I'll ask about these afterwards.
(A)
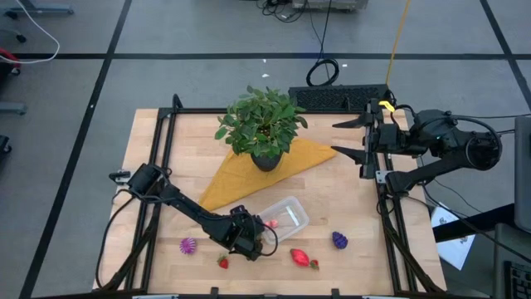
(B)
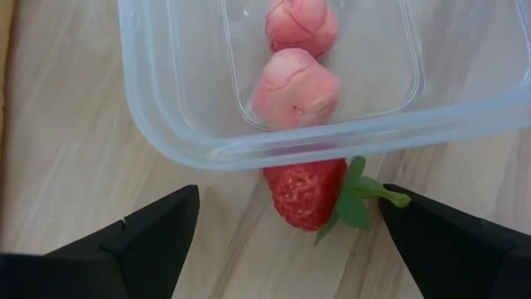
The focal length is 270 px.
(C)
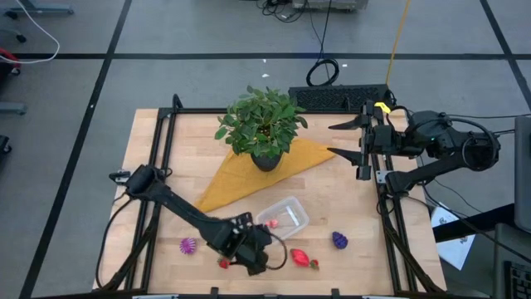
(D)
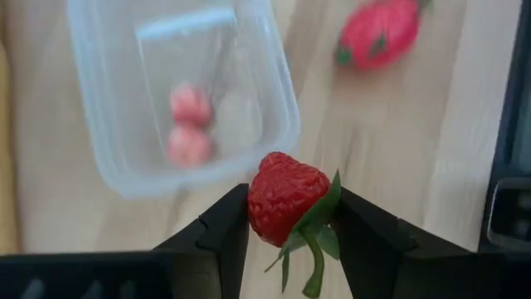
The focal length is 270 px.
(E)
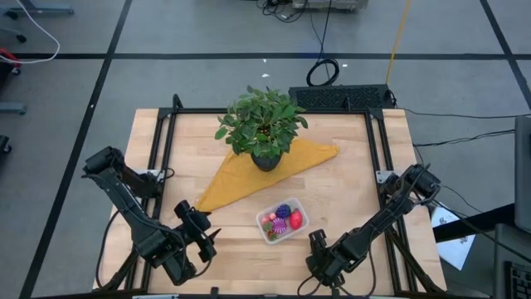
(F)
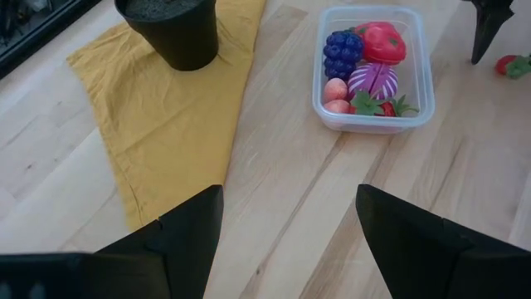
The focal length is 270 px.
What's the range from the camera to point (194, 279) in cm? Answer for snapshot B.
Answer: That's 11.2 cm.
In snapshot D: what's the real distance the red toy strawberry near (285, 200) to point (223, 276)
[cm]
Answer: About 3.2 cm, straight-line.
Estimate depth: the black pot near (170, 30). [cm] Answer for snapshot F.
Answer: The camera is 30.3 cm from the black pot near (170, 30).
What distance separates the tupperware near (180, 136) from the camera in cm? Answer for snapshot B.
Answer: Maybe 12.1 cm.
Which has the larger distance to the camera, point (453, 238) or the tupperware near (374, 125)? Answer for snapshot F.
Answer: The tupperware near (374, 125) is farther.
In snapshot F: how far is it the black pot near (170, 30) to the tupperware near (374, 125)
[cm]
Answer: 24.6 cm
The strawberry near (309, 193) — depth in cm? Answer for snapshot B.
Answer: Maybe 8.8 cm.
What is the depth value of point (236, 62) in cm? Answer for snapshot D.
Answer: Point (236, 62) sits about 21.8 cm away.
